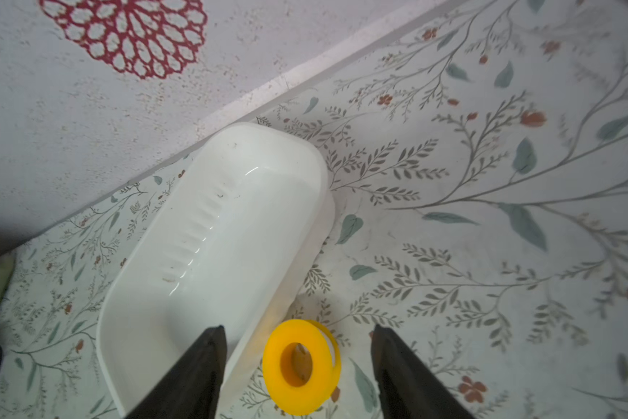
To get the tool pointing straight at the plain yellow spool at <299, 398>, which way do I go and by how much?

right: 0.1 centimetres / down: 10.9 centimetres

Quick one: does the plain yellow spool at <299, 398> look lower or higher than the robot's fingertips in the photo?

lower

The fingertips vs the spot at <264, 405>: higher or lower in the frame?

higher

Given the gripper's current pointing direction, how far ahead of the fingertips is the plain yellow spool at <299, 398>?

3.7 centimetres

